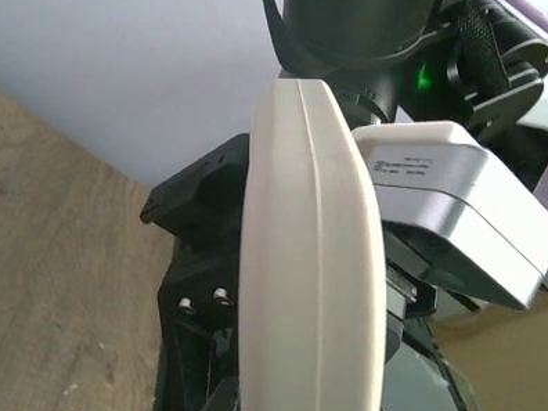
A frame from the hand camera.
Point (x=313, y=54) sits 20.9 cm from the camera.
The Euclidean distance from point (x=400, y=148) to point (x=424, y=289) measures 8.4 cm.
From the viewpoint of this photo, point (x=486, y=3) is 24.0 cm away.
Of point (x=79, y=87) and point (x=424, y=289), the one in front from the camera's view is point (x=424, y=289).
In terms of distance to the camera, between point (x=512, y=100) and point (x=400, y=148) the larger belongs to point (x=512, y=100).
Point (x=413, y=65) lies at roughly 24.8 cm from the camera.
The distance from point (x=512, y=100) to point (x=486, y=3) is 4.5 cm.
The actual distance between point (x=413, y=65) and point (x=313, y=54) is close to 6.3 cm.
